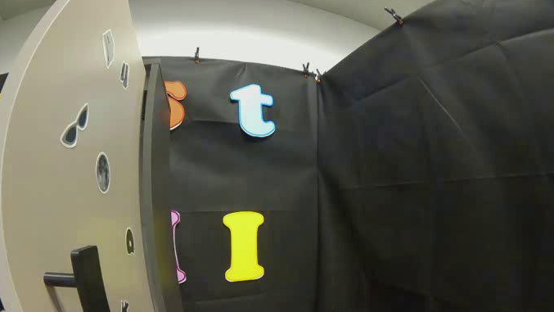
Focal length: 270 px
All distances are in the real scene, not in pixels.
The estimated distance from the point at (194, 156) to the point at (436, 62) is 882 mm.
From where the picture was taken, the point at (285, 13) is about 1495 mm away.
Comparing the point at (300, 309) and the point at (436, 62), the smaller distance from the camera belongs to the point at (436, 62).
The distance from the point at (160, 92) to the point at (300, 309) is 1085 mm.
Straight-line distance, the point at (335, 285) to the point at (285, 13): 1764 mm.
From where the picture was taken, the point at (227, 12) is about 1327 mm away.
The camera is separated from the point at (160, 92) by 510 mm.
The point at (335, 285) has a depth from the camera of 939 mm.
